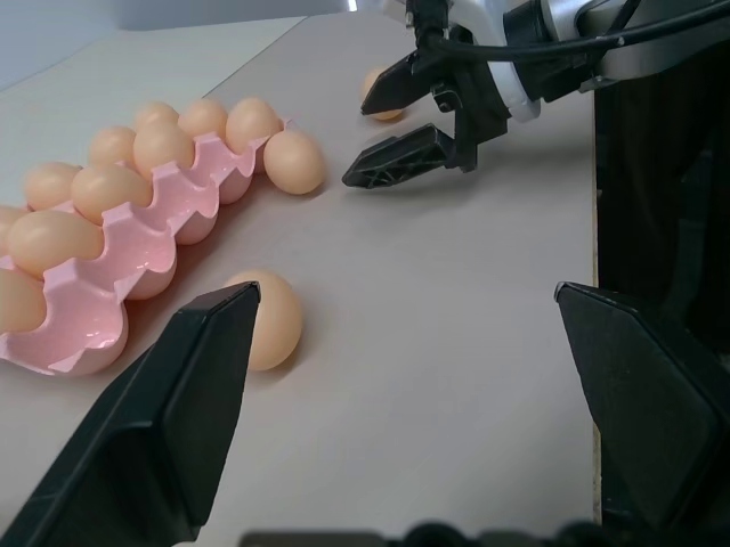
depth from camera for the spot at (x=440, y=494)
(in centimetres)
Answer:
15.1 cm.
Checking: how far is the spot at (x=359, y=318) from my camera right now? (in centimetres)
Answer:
21.5 cm.
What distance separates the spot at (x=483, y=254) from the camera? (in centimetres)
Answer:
23.4 cm.
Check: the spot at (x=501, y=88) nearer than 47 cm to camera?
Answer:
Yes.
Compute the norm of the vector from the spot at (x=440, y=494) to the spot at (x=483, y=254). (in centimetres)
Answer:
12.4 cm.
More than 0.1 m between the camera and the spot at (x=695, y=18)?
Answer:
Yes.
